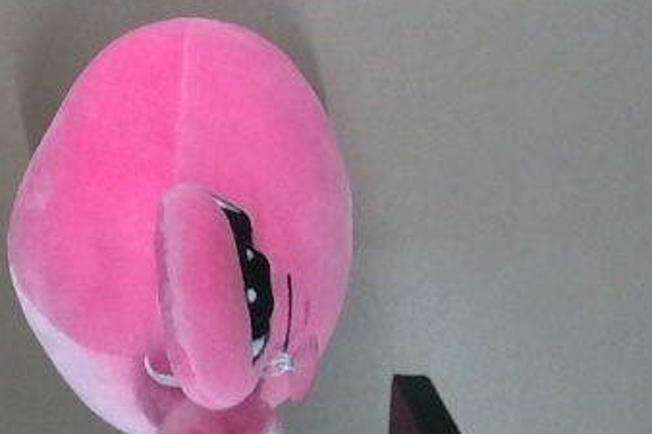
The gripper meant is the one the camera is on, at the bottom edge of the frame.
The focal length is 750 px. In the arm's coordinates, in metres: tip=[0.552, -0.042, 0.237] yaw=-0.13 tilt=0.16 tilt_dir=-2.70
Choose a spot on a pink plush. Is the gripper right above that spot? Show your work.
Pink plush: pixel (180, 236)
Where the gripper would land: (199, 339)
Error right in the picture ≈ -0.007 m
Error up in the picture ≈ 0.024 m
Picture right, in the arm's axes = (cos(yaw), sin(yaw)) = (cos(-0.13), sin(-0.13)) = (0.992, -0.130)
Picture up, in the arm's axes = (-sin(yaw), cos(yaw)) = (0.130, 0.992)
Move = error right · picture right + error up · picture up = -0.007 · (0.992, -0.130) + 0.024 · (0.130, 0.992) = (-0.004, 0.025) m
Goal = tip + move = (0.552, -0.042) + (-0.004, 0.025) = (0.548, -0.017) m
Distance to move = √((-0.004)² + 0.025²) = 0.025 m
Lined up (within 0.02 m)? 0.025 ≥ 0.02, so no
